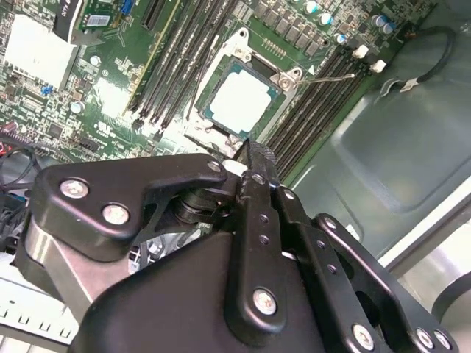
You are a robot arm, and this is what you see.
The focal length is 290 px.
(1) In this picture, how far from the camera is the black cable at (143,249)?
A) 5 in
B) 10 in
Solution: B
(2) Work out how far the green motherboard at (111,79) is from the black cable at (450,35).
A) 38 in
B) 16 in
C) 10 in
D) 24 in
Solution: C
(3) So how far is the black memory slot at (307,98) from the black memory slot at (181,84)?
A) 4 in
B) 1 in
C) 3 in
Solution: A
